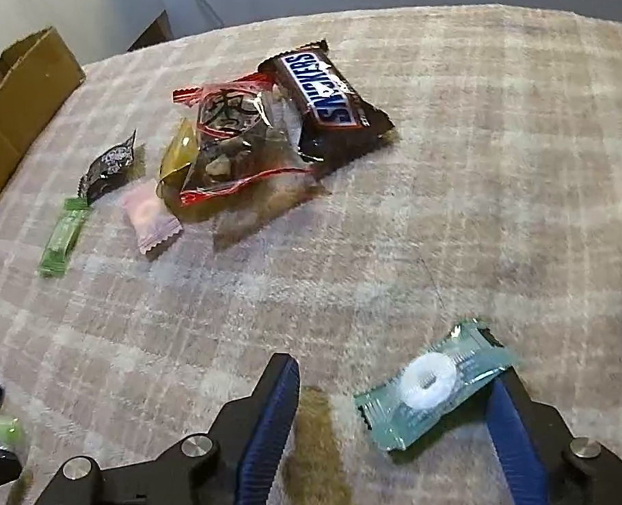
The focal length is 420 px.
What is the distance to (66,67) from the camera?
12.19 inches

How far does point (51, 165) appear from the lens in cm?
26.7

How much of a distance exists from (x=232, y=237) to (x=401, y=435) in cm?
10.5

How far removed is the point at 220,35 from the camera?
0.283 metres

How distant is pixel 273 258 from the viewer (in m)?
0.163

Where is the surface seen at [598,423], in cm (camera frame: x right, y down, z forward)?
(8.2, 5.1, 9.4)

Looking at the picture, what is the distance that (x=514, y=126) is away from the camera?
161mm

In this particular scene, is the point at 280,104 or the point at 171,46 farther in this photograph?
the point at 171,46

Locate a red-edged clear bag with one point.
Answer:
(239,133)

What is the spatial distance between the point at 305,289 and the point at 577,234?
0.330ft

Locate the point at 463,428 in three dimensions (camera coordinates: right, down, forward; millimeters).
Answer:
(42, 51, 107)

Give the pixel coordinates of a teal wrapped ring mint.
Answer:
[436,384]

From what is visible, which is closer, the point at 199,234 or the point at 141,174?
the point at 199,234

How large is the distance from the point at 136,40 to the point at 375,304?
0.806 metres

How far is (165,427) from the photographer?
0.138 m

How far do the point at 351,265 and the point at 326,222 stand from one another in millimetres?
23

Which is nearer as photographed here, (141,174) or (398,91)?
(398,91)

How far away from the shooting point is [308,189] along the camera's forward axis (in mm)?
176

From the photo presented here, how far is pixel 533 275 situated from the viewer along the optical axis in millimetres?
126
